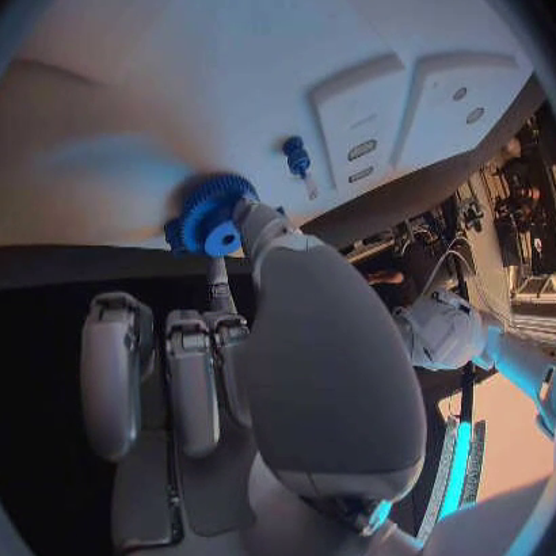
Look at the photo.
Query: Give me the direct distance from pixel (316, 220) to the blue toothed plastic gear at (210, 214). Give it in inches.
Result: Close to 6.7 in.
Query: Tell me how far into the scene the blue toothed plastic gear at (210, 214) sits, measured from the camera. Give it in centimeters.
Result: Close to 12.9 cm.
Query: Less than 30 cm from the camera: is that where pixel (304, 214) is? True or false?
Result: true
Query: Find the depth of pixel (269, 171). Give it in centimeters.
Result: The camera is 12.6 cm from pixel (269, 171).
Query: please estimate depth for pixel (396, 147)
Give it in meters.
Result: Approximately 0.128 m.
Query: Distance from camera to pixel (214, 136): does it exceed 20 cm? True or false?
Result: false
